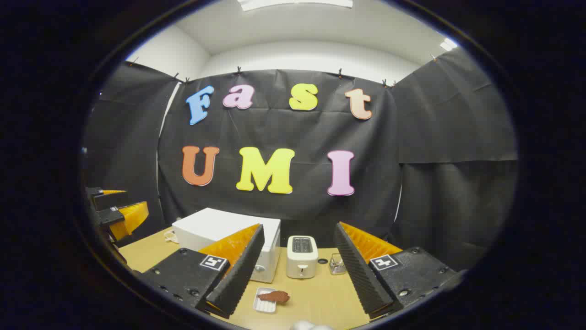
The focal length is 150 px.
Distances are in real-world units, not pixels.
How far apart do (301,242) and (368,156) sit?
27.26 inches

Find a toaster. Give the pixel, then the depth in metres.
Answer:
(301, 256), 0.457 metres

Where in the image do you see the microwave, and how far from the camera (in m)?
[210, 223], 0.503 m

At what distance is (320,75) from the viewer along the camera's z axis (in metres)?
0.899

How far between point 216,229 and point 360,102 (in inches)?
46.62

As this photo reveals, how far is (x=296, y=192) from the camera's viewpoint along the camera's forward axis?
88.2 centimetres

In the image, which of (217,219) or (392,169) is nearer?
(217,219)

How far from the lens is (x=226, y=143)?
87.6cm

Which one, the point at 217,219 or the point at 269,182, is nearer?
the point at 217,219

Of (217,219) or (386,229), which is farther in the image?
(386,229)

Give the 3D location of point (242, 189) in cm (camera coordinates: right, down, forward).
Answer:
(-34.1, 15.7, 88.5)

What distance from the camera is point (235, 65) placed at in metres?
0.862

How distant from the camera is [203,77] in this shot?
844mm

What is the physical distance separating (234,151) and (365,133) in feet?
2.851

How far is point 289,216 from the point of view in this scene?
870mm

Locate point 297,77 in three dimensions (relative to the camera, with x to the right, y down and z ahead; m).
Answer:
(0.017, -0.782, 0.904)

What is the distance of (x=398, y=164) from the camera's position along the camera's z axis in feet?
2.675

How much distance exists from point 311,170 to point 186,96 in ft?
4.105

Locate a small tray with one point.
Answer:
(266, 304)

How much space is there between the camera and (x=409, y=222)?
624 millimetres
